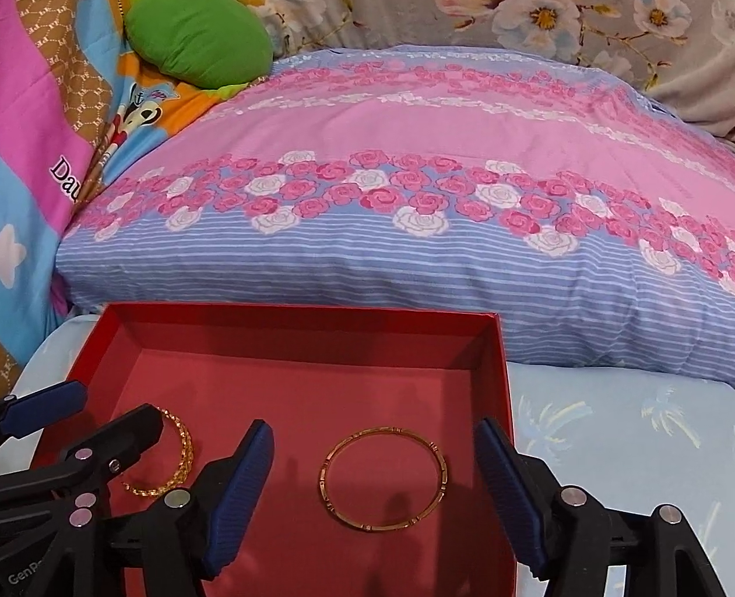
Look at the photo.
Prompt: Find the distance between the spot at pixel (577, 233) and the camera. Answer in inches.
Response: about 9 inches

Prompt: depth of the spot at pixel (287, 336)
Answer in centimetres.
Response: about 19 centimetres

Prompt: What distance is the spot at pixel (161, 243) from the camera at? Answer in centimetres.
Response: about 26 centimetres

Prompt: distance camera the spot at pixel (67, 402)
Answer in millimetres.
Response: about 134 millimetres

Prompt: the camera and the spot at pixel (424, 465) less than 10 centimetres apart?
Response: no

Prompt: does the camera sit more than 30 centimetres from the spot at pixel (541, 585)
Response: no

